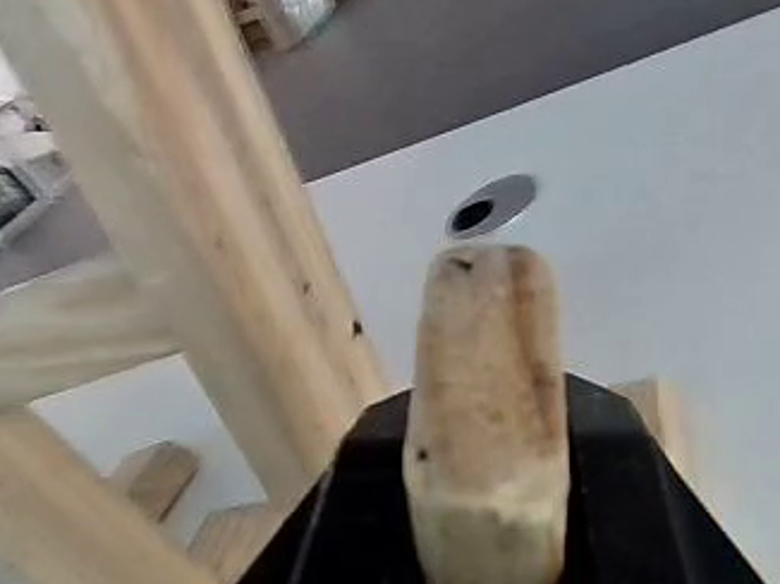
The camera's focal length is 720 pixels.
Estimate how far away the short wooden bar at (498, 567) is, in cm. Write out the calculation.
Real span ≈ 1.2 cm
Edges: (422, 567), (563, 567)
Apparent span = 563 − 422 = 141 px
Depth = focal length × real span / apparent span = 720 × 1.2 / 141 = 6.1 cm
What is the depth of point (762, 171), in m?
0.300
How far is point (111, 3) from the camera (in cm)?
10.6
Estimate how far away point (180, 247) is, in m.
0.120
